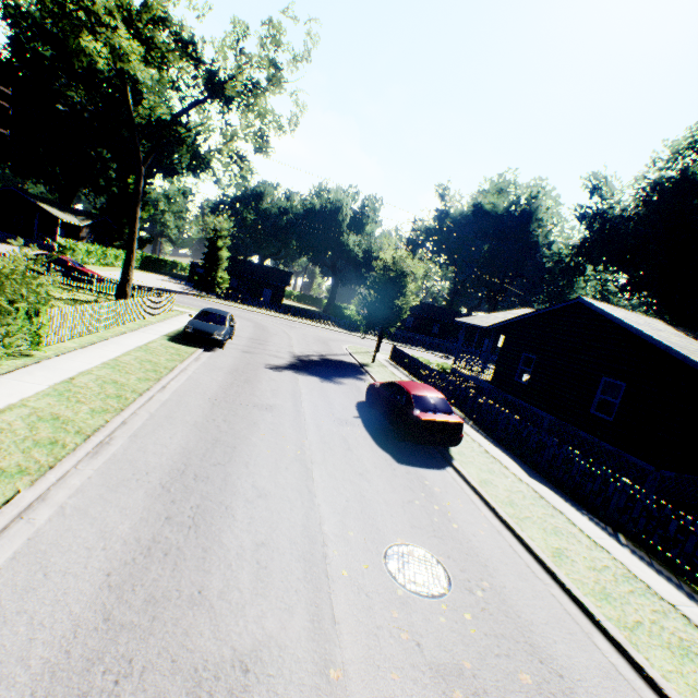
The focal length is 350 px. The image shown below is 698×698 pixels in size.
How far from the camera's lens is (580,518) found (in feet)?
29.4

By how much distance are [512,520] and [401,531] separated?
119 inches

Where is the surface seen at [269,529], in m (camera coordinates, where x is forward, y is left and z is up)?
(5.82, 1.32, -3.01)

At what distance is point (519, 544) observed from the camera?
7293mm

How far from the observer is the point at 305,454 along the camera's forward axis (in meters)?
8.75

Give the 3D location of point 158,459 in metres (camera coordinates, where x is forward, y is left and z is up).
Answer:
(6.96, 3.79, -2.21)

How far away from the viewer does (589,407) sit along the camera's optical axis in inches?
584

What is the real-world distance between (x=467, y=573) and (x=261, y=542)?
11.7 feet

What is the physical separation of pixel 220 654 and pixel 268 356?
15.3 m

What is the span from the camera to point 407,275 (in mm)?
22312

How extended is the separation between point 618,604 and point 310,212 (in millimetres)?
65627

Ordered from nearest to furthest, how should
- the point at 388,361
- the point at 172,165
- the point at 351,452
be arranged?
the point at 351,452 → the point at 388,361 → the point at 172,165

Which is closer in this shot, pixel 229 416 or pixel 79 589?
pixel 79 589

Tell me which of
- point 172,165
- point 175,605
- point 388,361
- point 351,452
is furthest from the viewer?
point 172,165

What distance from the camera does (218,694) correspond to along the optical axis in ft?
11.2

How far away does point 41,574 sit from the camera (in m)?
4.13

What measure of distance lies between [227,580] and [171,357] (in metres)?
10.7

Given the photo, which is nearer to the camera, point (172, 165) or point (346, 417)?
point (346, 417)

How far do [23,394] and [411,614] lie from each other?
9183 mm

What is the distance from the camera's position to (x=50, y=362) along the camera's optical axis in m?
10.0

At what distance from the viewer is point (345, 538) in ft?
20.0

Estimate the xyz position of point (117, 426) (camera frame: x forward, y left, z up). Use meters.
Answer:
(7.72, 5.13, -1.72)
